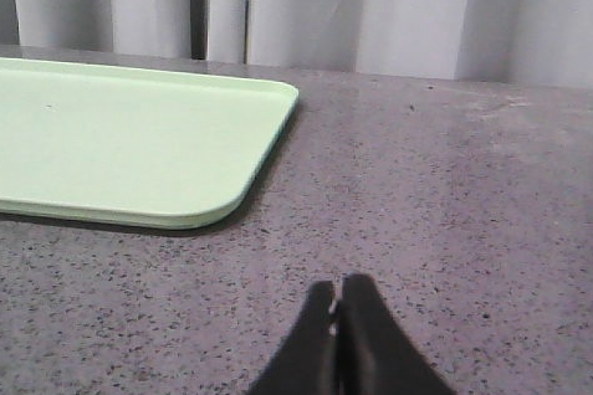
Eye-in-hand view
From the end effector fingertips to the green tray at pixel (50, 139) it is 38.2 cm.
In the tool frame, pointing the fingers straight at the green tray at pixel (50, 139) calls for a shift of 20.7 cm to the left and 7.1 cm down.
